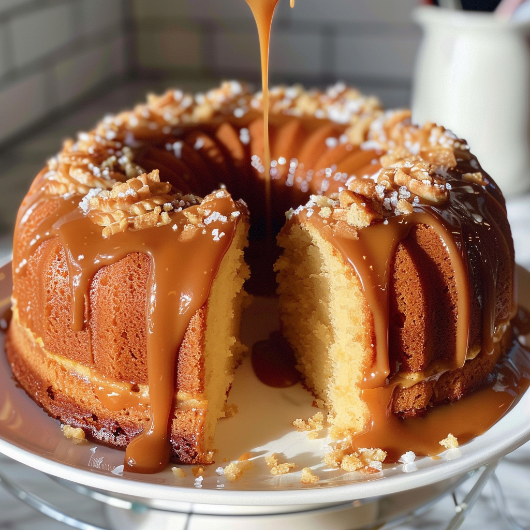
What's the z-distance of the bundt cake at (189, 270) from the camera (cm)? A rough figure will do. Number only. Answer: 48
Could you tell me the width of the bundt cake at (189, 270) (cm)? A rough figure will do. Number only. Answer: 24
